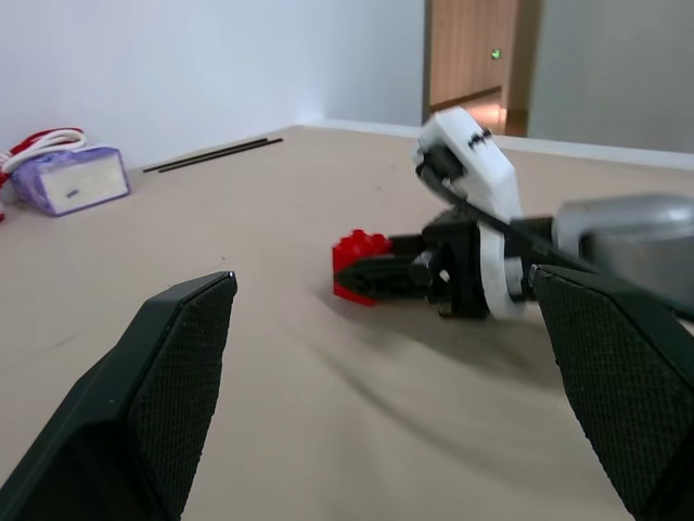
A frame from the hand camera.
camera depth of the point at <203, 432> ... 3.1 inches
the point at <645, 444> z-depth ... 2.5 inches
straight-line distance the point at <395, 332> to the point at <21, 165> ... 20.3 inches
